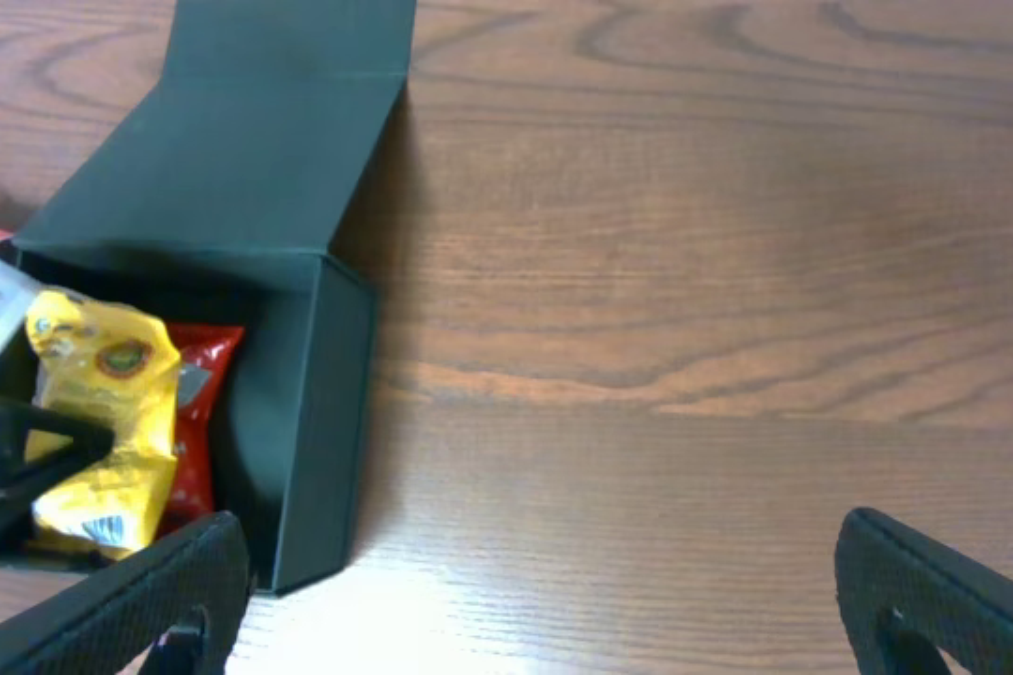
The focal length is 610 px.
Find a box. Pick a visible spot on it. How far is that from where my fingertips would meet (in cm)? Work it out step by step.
Where the fingertips would meet: at (530, 558), depth ~ 9.5 cm
Box: at (186, 227), depth ~ 35.3 cm
Ahead = object depth - fingertip depth = 35.3 - 9.5 = 25.8 cm
Right of the fingertips ~ -20.2 cm
Down from the fingertips ~ -9.7 cm
Straight-line distance = sqrt(ahead**2 + right**2 + down**2) = sqrt(25.8**2 + (-20.2)**2 + (-9.7)**2) = 34.2 cm
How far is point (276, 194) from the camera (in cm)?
36.5
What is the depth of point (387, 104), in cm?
42.3
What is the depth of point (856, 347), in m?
0.36
